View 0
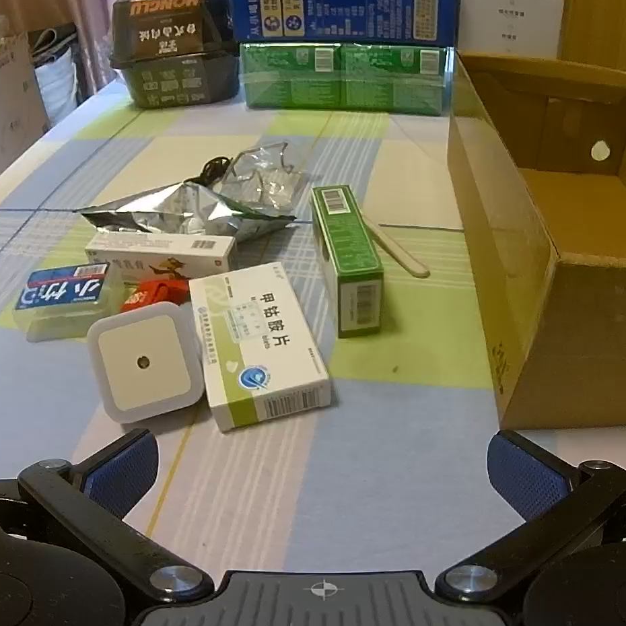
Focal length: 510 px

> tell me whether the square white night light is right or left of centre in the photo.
Left.
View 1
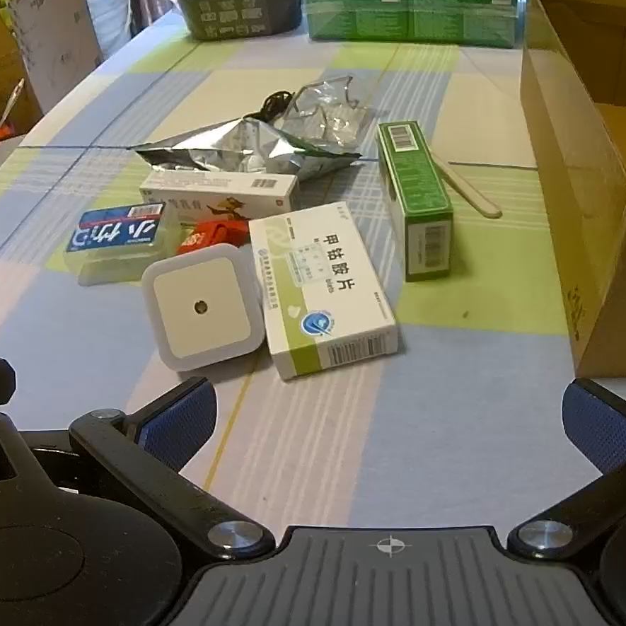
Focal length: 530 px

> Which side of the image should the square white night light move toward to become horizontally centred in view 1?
Right.
